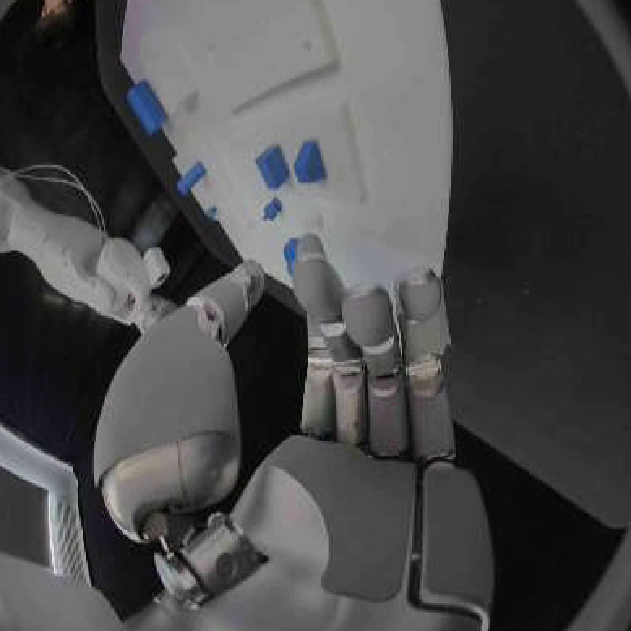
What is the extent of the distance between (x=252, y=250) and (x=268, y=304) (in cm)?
65.1

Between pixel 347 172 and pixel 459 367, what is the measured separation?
182mm

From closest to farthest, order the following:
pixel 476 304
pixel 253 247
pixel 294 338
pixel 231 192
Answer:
pixel 476 304
pixel 231 192
pixel 253 247
pixel 294 338

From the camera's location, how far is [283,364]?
0.866 meters

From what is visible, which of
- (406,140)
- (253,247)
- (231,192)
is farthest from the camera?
(253,247)

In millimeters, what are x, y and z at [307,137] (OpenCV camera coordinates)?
(-4, -87, 118)

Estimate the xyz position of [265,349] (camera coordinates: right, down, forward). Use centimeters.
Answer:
(-21.3, 11.6, 91.5)

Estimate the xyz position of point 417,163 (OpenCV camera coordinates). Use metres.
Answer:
(0.052, -0.060, 0.093)

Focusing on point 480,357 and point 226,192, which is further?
point 226,192

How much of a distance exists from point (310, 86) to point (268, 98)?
3.7 centimetres

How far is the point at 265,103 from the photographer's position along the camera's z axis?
0.119 m

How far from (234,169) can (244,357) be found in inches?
31.68

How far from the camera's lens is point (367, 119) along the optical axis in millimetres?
93

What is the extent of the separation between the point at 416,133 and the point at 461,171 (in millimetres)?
26

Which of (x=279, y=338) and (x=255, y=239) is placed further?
(x=279, y=338)

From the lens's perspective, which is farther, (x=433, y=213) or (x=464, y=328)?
(x=464, y=328)

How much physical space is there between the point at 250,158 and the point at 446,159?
0.526 ft

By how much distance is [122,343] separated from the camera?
1.152 m

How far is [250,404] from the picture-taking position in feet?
2.701

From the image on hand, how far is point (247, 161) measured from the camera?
0.181 metres

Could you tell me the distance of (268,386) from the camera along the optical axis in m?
0.842

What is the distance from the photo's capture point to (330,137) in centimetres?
10.8

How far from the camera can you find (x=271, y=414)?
782 millimetres
